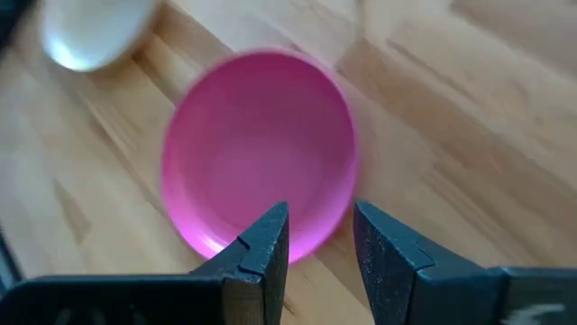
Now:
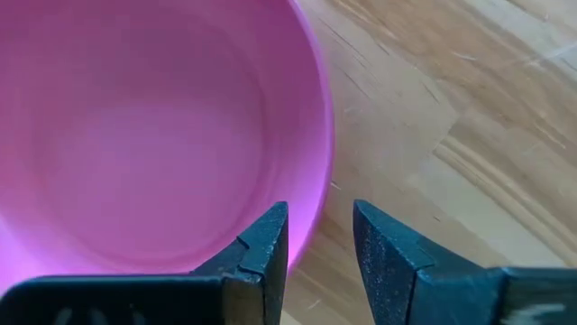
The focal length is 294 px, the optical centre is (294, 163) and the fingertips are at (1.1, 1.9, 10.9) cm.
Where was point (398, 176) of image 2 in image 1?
[400, 193]
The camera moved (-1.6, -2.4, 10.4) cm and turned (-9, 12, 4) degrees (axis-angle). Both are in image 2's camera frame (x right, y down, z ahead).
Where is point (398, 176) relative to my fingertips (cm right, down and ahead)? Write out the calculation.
Match in image 1: (400, 193)
Lens distortion: small
Without the rotation = (400, 193) rotated by (9, -12, -4) degrees = (334, 141)
Shift in x = 334 − 398 = -64 px
Pixels from centre = 334 − 294 = 40 px
Depth = (focal length × move right − pixels from centre × move ahead) ÷ shift = (294 × (-1.6) − 40 × 10.4) ÷ (-64) = (-470.4 − 416) ÷ (-64) = -886.4 ÷ (-64) = 13.8 cm
Right of the camera = (x − centre x) × depth ÷ focal length = (398 − 294) × 13.8 ÷ 294 = 4.9 cm
Down from the camera = (y − centre y) × depth ÷ focal length = (176 − 163) × 13.8 ÷ 294 = 0.6 cm
From the fingertips = (right, down, depth) − fingertips = (4.9, 0.6, 13.8) − (1.1, 1.9, 10.9) = (3.8, -1.3, 2.9) cm
Between the fingers? no
